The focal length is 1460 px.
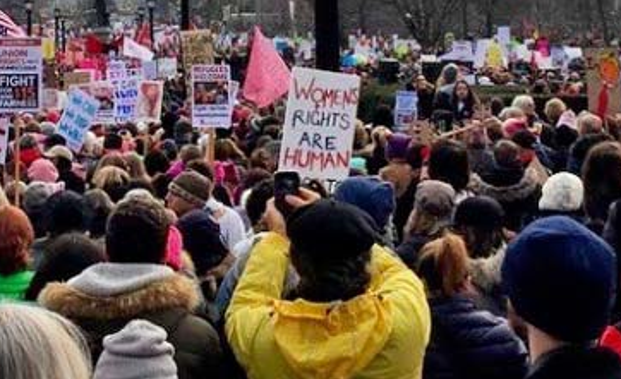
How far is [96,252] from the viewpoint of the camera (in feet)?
21.6

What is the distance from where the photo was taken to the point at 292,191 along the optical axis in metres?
7.84

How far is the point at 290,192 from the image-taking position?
7492 millimetres

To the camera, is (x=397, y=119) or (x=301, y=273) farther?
(x=397, y=119)

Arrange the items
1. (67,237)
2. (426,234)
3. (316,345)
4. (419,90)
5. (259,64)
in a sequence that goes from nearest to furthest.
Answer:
(316,345) → (67,237) → (426,234) → (259,64) → (419,90)

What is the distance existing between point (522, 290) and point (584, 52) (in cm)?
5059

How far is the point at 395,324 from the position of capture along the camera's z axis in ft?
16.1

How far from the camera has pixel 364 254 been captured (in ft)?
16.4

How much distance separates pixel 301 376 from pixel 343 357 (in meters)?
0.17

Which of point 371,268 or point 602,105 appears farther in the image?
point 602,105

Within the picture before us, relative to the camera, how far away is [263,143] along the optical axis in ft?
50.5

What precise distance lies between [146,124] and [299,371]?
1566 cm

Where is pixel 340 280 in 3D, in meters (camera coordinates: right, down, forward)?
(0.10, 0.30, 4.94)

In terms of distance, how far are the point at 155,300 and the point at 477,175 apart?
681 centimetres

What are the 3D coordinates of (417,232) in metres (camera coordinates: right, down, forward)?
(0.57, 0.23, 7.91)

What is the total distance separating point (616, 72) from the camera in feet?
68.7

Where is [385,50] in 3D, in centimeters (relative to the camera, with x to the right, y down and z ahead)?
(291, -544, 5726)

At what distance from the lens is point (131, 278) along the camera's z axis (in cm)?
537

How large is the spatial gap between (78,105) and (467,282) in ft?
32.2

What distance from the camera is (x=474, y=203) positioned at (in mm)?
7416

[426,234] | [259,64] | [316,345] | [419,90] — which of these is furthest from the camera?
[419,90]

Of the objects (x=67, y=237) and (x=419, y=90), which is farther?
(x=419, y=90)

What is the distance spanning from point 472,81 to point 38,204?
83.4 feet
